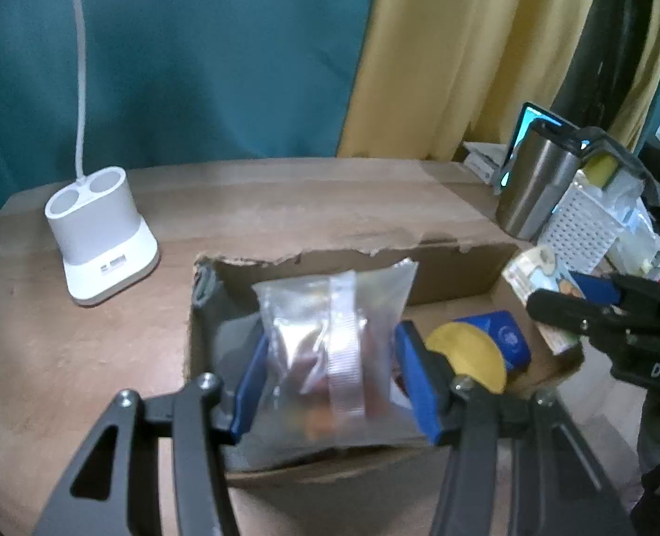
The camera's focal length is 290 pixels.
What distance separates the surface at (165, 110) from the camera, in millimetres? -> 284 mm, roughly.
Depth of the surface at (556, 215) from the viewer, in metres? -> Depth: 0.30 m.
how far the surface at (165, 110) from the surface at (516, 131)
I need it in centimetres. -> Looks like 54 cm.
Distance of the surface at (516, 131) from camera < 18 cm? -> No
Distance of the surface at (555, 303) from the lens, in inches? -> I'd say 5 in.
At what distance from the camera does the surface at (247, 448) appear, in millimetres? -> The camera is 103 mm from the surface at (247, 448).
